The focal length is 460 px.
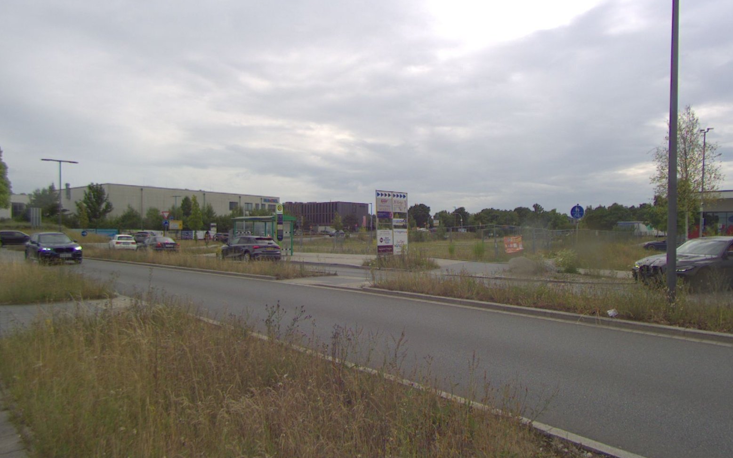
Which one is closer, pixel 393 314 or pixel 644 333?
pixel 644 333

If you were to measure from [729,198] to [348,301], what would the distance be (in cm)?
6174

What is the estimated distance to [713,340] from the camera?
6.32 metres

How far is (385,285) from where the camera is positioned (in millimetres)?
11352

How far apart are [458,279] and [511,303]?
6.83 ft

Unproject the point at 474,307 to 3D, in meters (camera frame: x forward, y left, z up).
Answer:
(9.04, -2.10, -1.47)

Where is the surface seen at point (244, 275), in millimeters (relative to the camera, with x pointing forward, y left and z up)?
(15390, 4070, -1472)

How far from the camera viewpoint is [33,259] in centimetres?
1547

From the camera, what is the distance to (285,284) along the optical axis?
12.7m

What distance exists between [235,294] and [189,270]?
6.97 metres

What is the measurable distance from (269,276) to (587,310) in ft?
31.9

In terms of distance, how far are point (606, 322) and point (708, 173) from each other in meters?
16.7

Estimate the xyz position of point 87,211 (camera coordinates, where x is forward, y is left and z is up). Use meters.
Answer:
(79.78, 48.17, 2.87)

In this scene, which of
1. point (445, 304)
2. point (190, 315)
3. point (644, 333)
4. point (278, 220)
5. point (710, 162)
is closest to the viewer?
point (644, 333)

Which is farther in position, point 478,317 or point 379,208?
point 379,208

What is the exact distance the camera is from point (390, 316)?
8.30 metres

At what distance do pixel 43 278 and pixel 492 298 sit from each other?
11.1 meters

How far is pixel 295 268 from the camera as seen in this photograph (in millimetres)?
15823

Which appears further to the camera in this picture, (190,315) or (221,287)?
(221,287)

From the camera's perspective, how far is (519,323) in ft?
24.7

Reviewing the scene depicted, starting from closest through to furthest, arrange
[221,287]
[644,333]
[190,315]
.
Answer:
[644,333]
[190,315]
[221,287]

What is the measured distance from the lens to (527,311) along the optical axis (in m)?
8.45

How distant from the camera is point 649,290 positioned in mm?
8436
